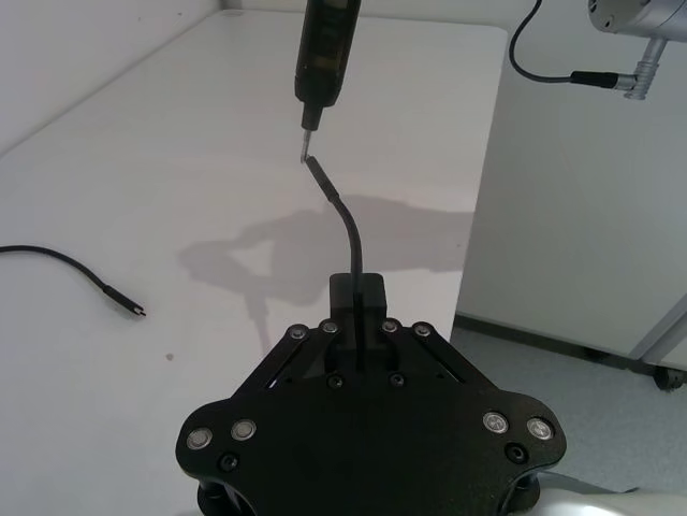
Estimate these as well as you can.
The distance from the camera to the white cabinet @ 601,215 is 81.6 centimetres.
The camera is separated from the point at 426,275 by 32.0 centimetres.
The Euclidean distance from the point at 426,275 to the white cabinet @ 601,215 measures 67.1 centimetres.
